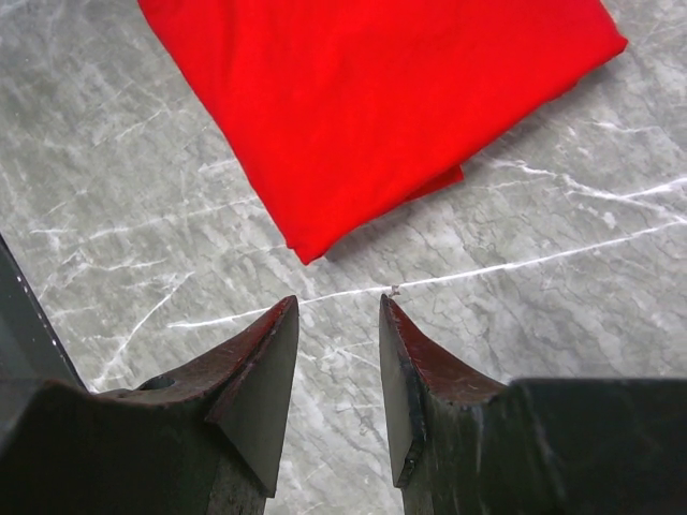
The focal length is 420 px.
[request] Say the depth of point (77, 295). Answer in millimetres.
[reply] 342 millimetres
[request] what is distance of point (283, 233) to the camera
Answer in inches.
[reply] 9.9 inches
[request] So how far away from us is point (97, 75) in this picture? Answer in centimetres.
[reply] 31.9 centimetres
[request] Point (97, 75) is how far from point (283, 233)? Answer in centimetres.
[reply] 20.9 centimetres
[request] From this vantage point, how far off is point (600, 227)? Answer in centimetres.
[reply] 22.7 centimetres
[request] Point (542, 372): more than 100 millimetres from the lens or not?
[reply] yes
